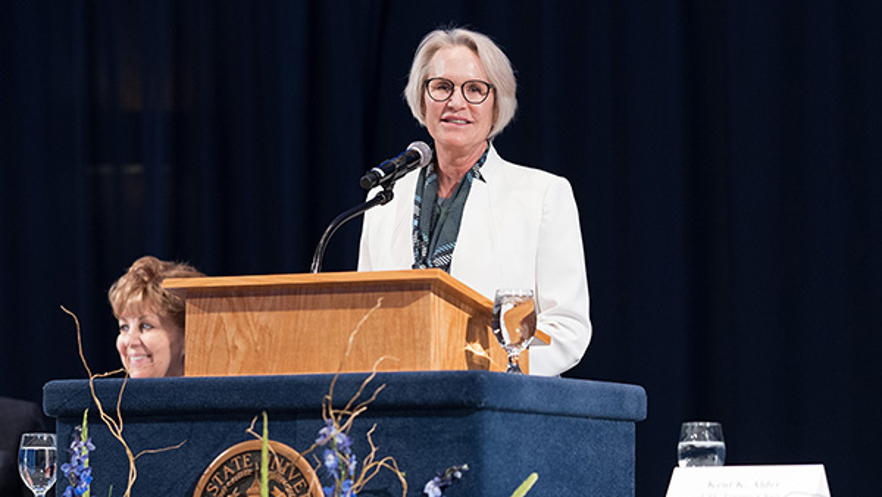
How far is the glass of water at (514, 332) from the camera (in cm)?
533.0
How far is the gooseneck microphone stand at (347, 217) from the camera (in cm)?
553.8
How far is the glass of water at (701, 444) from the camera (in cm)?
579.8
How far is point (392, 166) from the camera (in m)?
5.63
